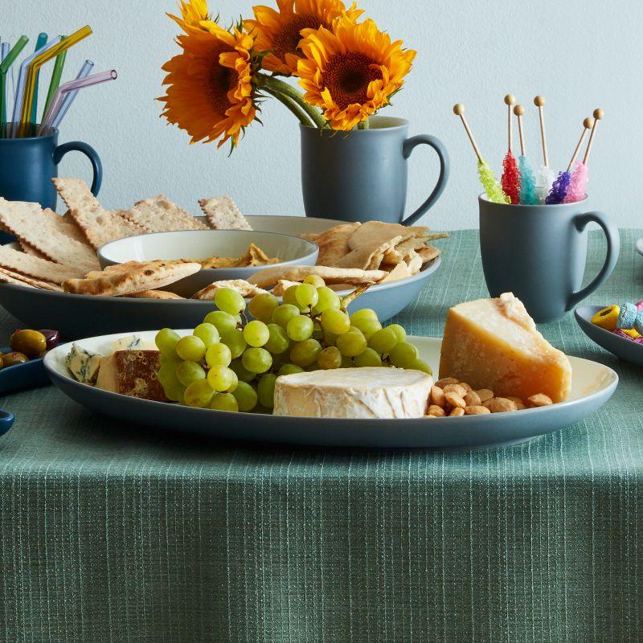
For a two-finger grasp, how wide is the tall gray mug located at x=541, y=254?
0.115 meters
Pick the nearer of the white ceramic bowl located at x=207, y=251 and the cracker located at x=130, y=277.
The cracker
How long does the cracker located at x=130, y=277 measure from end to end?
0.107 meters
